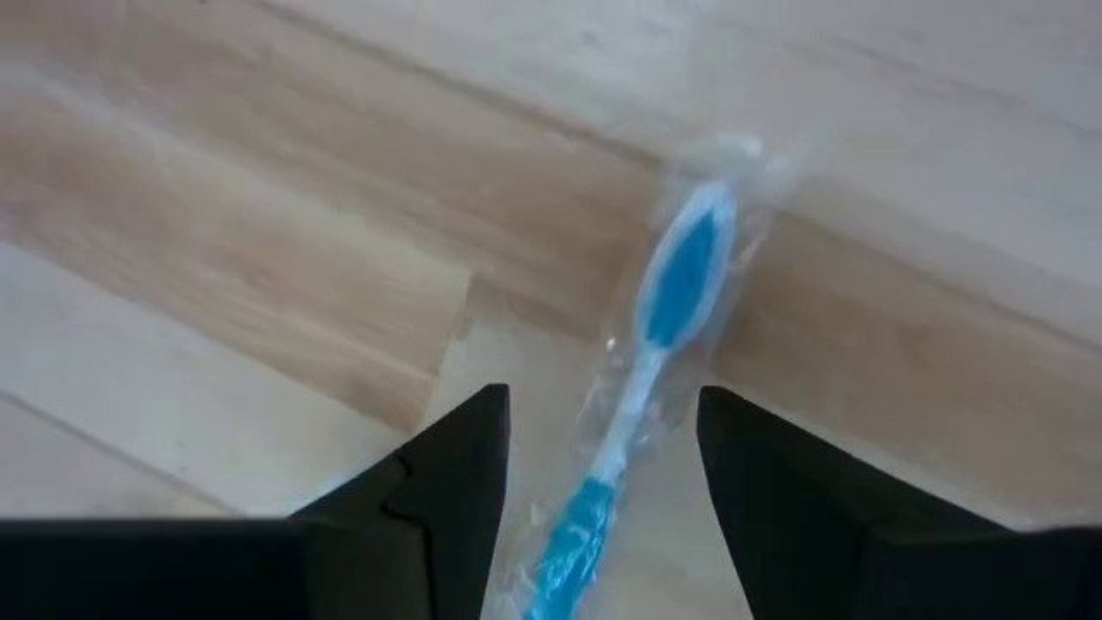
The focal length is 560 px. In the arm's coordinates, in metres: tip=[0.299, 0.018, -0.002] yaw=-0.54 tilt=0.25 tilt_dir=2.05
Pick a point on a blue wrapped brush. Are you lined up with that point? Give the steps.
Blue wrapped brush: at (663, 319)
Spot straight below the gripper: (611, 388)
Error right in the picture ≈ 0.010 m
Error up in the picture ≈ 0.018 m
Picture right, in the arm's axes = (cos(yaw), sin(yaw)) = (cos(-0.54), sin(-0.54)) = (0.858, -0.514)
Picture up, in the arm's axes = (-sin(yaw), cos(yaw)) = (0.514, 0.858)
Move = error right × picture right + error up × picture up = 0.010 × (0.858, -0.514) + 0.018 × (0.514, 0.858) = (0.018, 0.010) m
Target = tip + move = (0.299, 0.018) + (0.018, 0.010) = (0.317, 0.028) m
Length of the move = √(0.018² + 0.010²) = 0.021 m
Lined up (within 0.02 m)? 0.021 ≥ 0.02, so no
